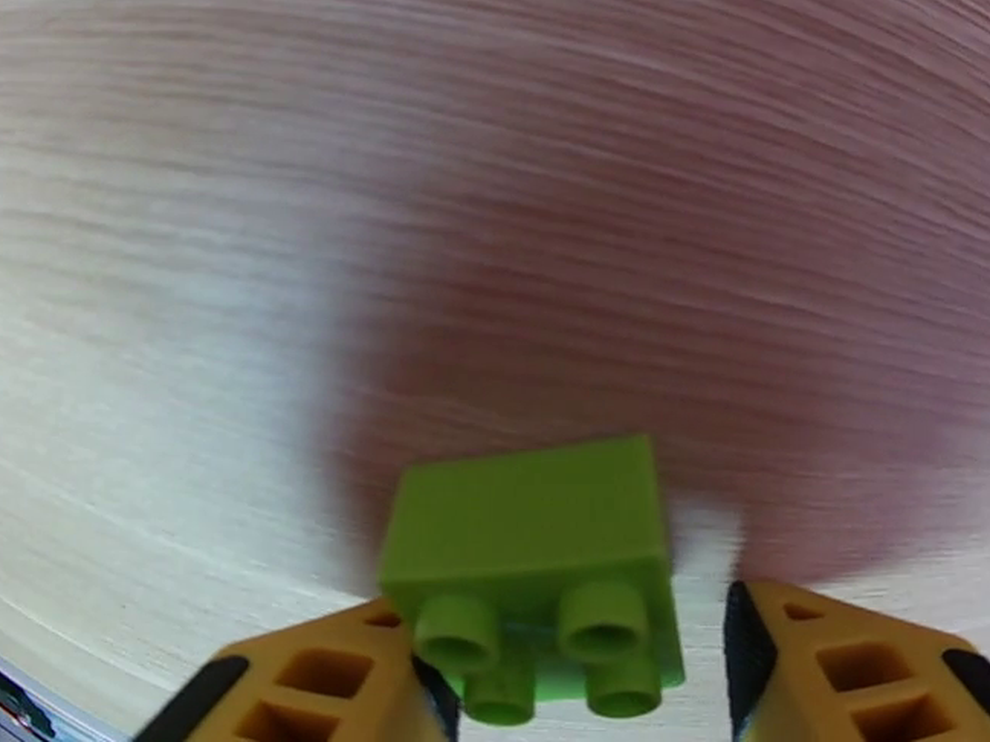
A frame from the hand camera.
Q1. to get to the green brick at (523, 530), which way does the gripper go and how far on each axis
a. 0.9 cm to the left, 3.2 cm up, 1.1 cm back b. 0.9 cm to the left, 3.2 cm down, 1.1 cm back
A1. a

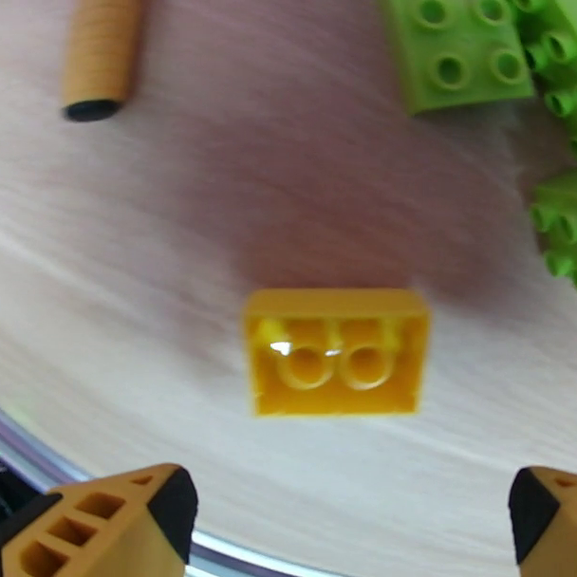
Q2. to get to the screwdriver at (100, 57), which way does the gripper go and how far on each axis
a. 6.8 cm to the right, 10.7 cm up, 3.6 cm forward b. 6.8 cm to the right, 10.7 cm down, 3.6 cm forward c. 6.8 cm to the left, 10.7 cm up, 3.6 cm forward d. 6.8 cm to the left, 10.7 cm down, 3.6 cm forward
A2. c

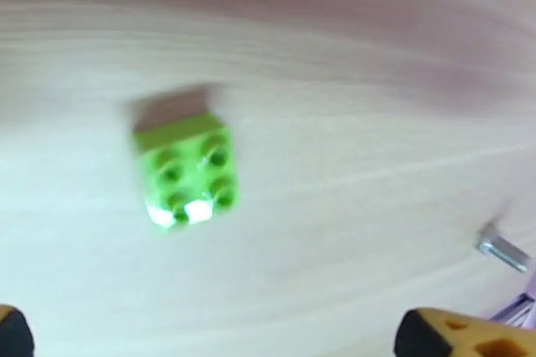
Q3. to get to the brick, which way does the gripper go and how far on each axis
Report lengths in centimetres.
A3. 0.9 cm to the left, 0.6 cm up, 6.1 cm forward

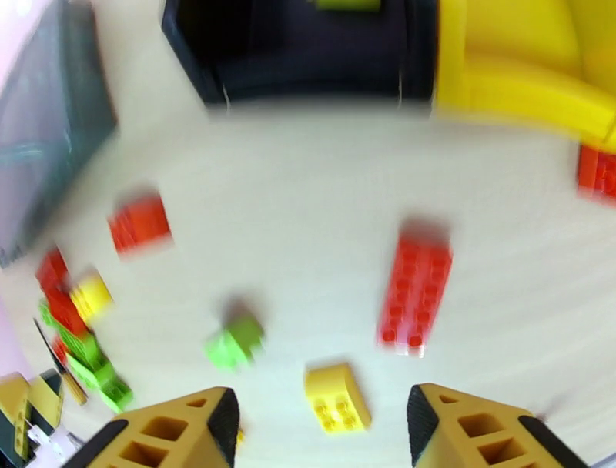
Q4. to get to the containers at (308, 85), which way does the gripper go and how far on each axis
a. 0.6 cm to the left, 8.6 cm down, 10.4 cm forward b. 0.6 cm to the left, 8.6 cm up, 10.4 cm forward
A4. b

